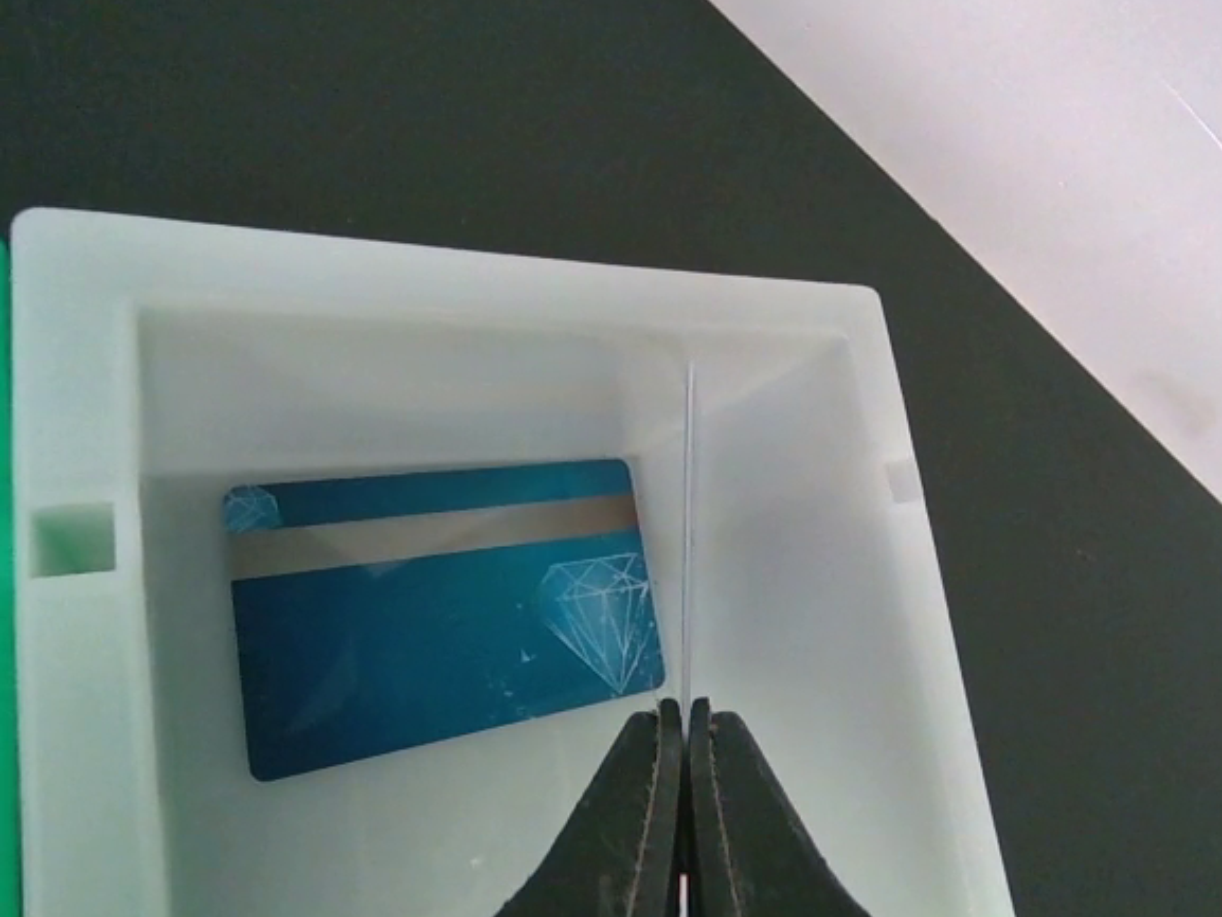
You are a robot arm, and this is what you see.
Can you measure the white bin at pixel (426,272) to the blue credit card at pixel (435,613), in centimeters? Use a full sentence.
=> The straight-line distance between the white bin at pixel (426,272) and the blue credit card at pixel (435,613) is 8.5 centimeters.
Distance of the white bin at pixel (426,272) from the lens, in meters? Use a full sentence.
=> From the viewpoint of this photo, the white bin at pixel (426,272) is 0.105 meters away.
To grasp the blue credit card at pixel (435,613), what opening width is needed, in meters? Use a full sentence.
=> In reality, the blue credit card at pixel (435,613) is 0.053 meters wide.
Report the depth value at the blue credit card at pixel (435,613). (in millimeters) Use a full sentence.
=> From where the picture was taken, the blue credit card at pixel (435,613) is about 168 millimeters away.
